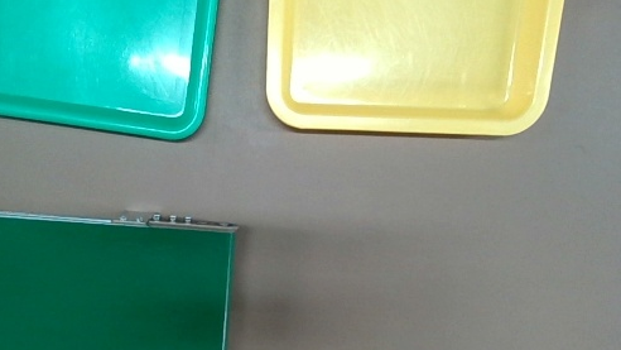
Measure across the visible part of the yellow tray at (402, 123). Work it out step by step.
Actual span: about 26.6 cm
Edges: (268, 36), (558, 36)
Apparent span = 558 - 268 = 290 px
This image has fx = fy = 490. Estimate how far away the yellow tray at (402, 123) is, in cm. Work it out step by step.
Distance = focal length * actual span / apparent span = 490 * 26.6 / 290 = 44.9 cm
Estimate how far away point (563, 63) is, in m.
0.471
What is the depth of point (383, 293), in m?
0.522
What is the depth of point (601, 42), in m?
0.467
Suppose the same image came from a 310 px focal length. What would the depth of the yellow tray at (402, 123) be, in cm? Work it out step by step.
Distance = focal length * actual span / apparent span = 310 * 26.6 / 290 = 28.4 cm
